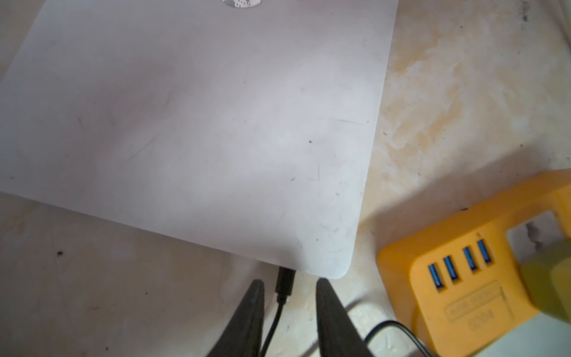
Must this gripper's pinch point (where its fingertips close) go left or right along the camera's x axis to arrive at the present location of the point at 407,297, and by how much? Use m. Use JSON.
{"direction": "right", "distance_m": 0.063}

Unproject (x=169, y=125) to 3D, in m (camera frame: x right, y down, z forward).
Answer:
(-0.068, -0.027, 0.114)

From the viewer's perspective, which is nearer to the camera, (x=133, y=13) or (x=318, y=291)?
(x=318, y=291)

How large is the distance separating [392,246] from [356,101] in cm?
8.8

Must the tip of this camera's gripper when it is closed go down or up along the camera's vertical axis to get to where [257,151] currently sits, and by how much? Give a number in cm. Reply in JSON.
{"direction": "up", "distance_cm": 6.4}

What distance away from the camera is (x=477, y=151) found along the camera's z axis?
0.486 feet

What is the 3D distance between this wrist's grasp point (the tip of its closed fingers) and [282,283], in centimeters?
2.3

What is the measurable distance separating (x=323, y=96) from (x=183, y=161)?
0.09 metres

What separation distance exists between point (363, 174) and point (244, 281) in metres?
0.09

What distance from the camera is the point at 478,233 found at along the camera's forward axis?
106mm

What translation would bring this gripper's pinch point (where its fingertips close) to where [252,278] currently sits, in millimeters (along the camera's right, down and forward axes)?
(-21, 7, 24)

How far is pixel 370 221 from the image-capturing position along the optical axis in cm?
13.2

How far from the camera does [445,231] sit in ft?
0.39

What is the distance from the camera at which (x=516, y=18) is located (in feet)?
0.56

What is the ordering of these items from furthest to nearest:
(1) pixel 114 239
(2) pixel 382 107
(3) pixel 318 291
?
(2) pixel 382 107
(1) pixel 114 239
(3) pixel 318 291

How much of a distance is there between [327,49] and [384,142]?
0.228ft

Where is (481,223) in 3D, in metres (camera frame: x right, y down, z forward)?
(0.107, 0.024, 0.110)

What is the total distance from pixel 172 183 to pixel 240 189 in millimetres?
37

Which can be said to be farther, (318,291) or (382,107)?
(382,107)

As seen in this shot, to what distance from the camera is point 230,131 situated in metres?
0.12

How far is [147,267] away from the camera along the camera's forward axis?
115mm

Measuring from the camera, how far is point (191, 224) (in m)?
0.11

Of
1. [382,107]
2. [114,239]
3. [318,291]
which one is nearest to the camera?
[318,291]

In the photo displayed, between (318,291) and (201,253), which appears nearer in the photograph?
(318,291)

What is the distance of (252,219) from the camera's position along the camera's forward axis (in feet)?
0.37

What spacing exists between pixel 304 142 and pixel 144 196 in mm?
94

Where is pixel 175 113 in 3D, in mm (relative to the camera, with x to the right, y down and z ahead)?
(-65, -34, 116)
